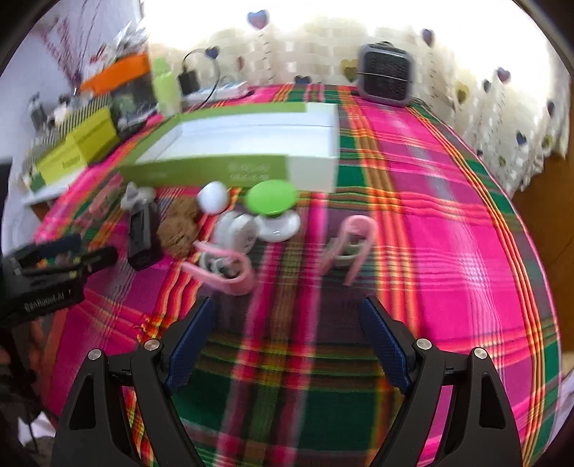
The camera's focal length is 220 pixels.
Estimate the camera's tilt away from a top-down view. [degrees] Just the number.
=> 40
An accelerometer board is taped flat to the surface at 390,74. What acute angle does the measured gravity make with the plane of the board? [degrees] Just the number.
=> 7
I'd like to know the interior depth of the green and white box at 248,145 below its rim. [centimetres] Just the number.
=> 3.4
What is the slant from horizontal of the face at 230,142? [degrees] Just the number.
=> 2
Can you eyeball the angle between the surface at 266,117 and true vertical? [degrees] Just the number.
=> 5
